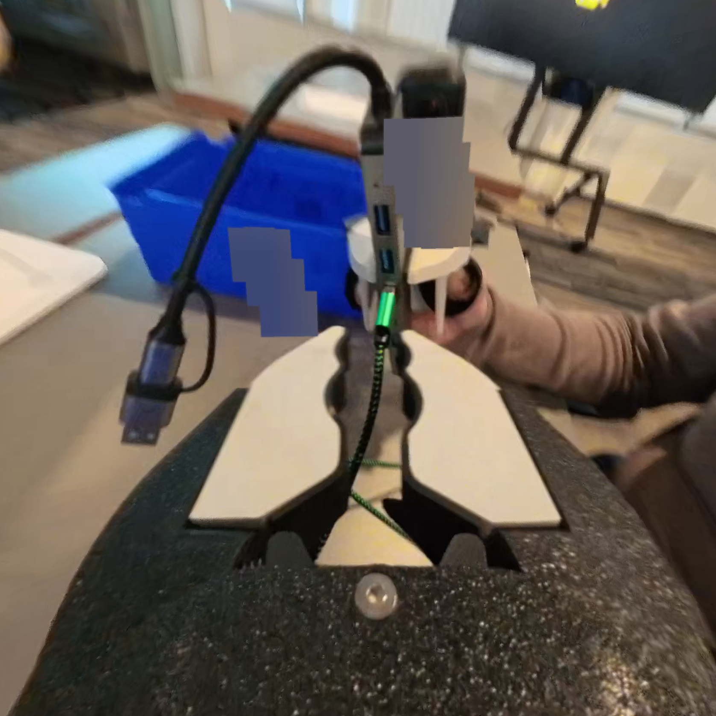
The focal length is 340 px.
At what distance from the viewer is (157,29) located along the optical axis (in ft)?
10.539

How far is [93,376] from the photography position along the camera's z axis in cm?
29.5

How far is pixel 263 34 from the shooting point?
3341mm

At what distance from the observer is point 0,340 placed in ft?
0.997

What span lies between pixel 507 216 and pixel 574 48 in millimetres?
1007

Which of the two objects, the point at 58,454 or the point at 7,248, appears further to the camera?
the point at 7,248

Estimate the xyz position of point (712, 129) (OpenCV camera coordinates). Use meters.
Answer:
(3.277, -2.101, 2.974)

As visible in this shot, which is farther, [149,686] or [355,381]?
[355,381]

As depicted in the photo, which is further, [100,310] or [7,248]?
[7,248]

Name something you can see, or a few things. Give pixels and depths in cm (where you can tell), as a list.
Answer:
- green plug (384, 309): 13.9 cm
- grey USB hub (381, 197)
- blue bin (250, 214)
- grey table (31, 459): 24.3 cm

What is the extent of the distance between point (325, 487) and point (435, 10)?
4304 millimetres

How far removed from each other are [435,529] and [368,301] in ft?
0.463

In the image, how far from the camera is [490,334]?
30.9cm

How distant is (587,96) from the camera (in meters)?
2.047

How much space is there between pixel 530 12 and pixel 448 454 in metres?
2.885

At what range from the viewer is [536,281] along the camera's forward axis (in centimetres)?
204.6

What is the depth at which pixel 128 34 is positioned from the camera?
3114 mm

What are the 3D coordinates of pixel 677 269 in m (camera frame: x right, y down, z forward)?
(2.544, -0.701, 2.578)
